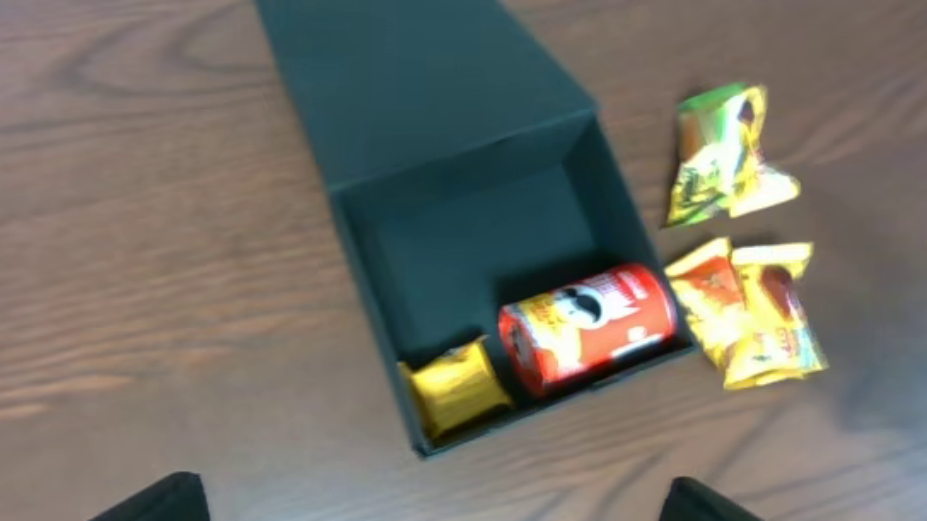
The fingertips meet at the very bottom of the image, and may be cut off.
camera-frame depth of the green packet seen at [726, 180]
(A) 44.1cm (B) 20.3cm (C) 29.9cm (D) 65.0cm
(A) 44.1cm
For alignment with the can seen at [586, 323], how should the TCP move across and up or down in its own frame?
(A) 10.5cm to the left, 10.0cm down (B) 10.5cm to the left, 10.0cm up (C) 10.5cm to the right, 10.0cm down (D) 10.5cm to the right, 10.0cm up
(C) 10.5cm to the right, 10.0cm down
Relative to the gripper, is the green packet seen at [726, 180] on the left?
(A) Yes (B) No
(B) No
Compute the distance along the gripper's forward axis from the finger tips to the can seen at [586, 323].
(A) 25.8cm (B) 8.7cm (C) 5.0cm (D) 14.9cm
(A) 25.8cm
